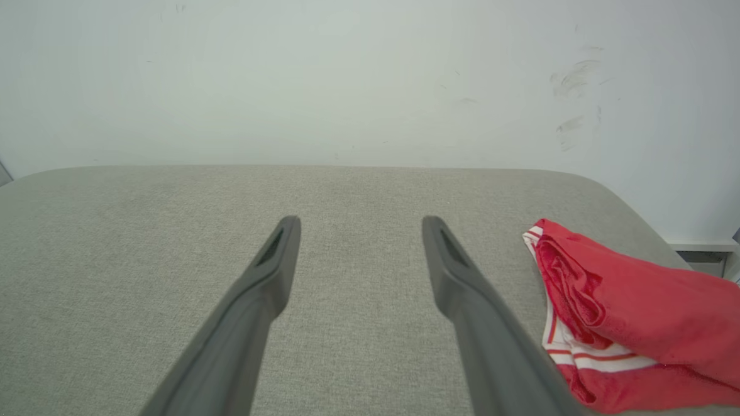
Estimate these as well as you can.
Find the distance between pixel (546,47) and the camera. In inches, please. 21.7 inches
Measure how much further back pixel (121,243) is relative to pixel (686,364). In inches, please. 5.2 inches
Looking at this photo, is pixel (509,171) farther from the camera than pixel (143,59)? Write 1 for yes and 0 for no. 0
